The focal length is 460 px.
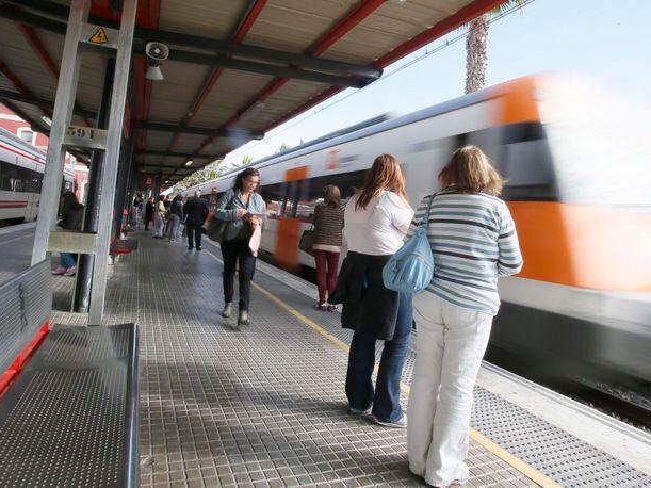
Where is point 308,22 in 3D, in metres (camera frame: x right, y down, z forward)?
(-0.22, -2.73, 5.69)

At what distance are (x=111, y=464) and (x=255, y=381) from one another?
1.69 meters

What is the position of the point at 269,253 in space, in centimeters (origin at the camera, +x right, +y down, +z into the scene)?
(-152, 24, 1222)

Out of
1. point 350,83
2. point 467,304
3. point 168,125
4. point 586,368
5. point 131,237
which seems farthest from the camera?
point 131,237

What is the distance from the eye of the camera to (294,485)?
2229 mm

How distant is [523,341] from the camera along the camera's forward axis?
4.63 metres

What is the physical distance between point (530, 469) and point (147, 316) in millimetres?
3752

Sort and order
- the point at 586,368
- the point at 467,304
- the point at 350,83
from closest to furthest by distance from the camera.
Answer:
the point at 467,304 → the point at 586,368 → the point at 350,83

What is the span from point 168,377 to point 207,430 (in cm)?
81

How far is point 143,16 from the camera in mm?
5645

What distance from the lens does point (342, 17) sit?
18.1ft

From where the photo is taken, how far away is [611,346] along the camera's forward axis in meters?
4.04

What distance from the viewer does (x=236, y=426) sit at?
8.86 feet

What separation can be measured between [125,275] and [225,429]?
5148mm

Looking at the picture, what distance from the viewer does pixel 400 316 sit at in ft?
9.25

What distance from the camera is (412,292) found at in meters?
2.34

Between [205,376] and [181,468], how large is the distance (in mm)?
1185

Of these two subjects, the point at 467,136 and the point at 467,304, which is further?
the point at 467,136

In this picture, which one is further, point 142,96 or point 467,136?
point 142,96

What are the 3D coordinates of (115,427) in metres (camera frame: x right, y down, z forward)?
(-0.96, 0.84, 2.04)

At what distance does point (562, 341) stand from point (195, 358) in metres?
3.21

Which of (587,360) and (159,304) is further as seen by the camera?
(159,304)

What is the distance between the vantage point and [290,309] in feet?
19.5
